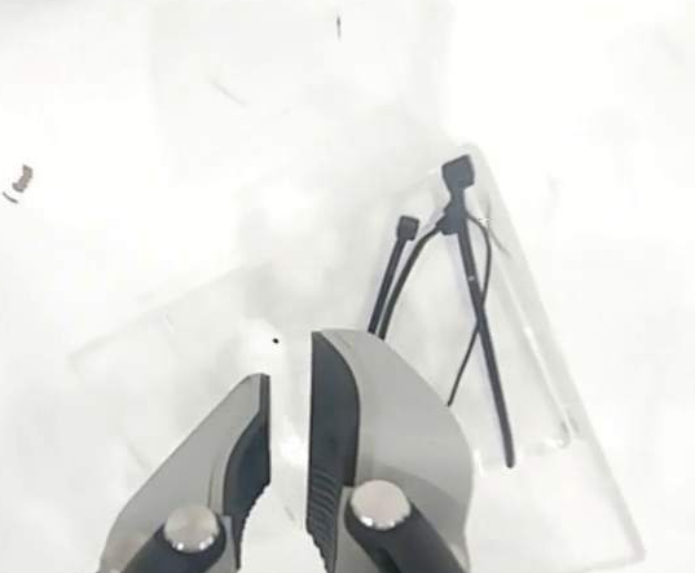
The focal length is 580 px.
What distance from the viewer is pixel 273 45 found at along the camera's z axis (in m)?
0.14

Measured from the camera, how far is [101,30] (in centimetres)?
13.8

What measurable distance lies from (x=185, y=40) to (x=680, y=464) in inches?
6.44

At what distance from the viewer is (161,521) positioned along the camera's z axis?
84mm

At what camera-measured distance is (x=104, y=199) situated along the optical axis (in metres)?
0.15

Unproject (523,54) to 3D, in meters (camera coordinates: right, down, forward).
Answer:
(0.036, -0.047, 0.135)

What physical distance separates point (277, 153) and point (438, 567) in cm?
10.1

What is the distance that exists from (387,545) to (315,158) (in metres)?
0.09

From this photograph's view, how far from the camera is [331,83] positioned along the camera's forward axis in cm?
13.9

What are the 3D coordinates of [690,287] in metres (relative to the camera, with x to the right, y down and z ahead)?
(0.078, 0.002, 0.146)

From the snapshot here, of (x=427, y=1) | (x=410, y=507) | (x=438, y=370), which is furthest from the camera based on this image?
(x=438, y=370)

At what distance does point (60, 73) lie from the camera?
14.1cm

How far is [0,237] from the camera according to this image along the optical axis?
0.15 meters

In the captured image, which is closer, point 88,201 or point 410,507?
point 410,507

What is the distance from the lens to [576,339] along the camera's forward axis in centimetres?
15.1

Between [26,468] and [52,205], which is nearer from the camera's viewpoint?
[52,205]

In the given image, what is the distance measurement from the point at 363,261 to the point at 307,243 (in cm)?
1.5

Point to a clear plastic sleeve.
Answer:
[576,507]
